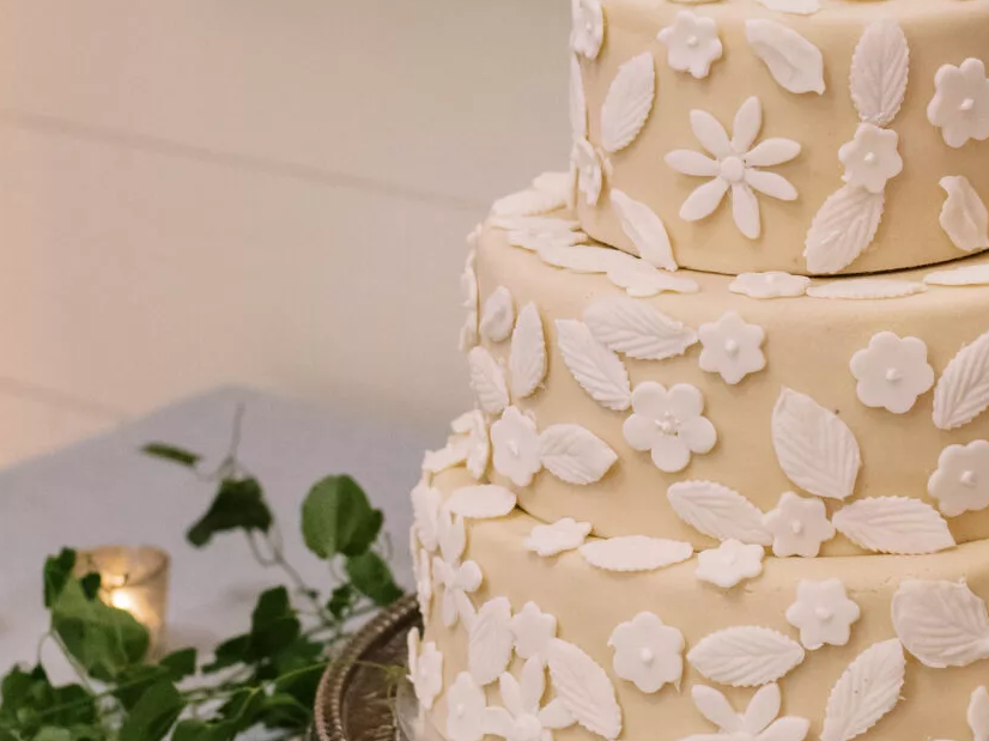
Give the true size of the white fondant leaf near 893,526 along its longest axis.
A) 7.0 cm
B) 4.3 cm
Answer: B
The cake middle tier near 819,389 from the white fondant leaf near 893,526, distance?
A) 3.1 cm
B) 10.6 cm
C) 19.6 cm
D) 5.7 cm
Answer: D
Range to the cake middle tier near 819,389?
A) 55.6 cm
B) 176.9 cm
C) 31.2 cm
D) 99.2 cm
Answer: D
